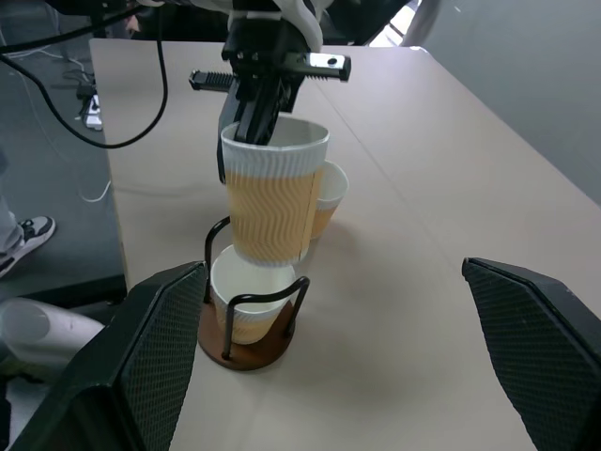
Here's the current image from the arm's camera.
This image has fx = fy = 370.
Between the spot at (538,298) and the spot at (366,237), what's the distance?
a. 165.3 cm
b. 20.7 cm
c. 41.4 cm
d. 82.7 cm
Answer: c
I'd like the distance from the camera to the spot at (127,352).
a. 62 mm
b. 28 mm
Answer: a
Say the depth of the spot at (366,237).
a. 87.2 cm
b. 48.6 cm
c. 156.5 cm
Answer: b
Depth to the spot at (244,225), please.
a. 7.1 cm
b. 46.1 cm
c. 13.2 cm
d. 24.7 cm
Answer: d
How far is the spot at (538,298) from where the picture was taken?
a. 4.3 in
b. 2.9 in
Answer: b
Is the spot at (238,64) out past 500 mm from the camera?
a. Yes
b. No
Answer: b
